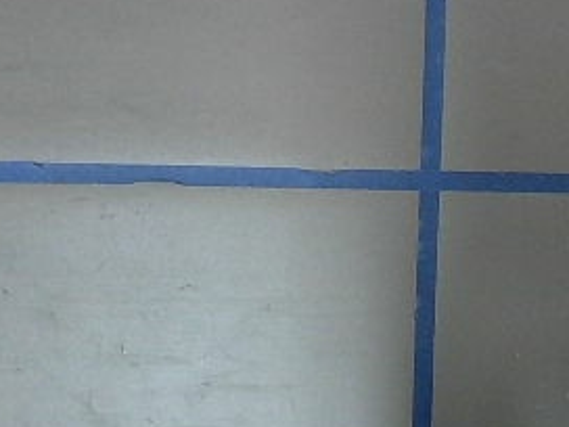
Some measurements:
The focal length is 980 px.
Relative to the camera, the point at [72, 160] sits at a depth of 0.494 meters.
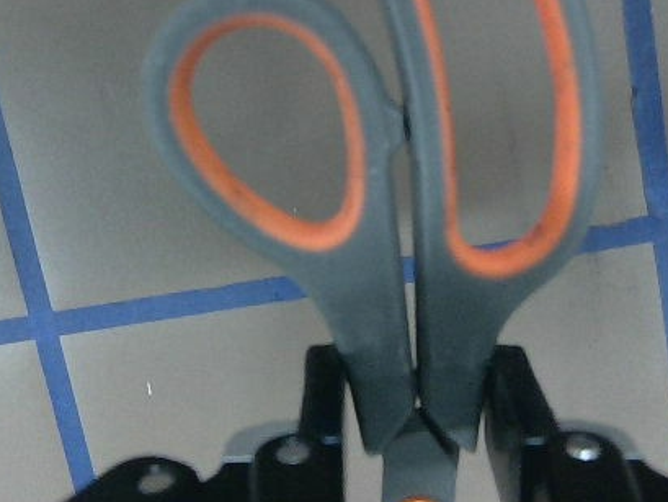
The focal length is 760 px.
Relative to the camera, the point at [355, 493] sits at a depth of 0.314 meters.
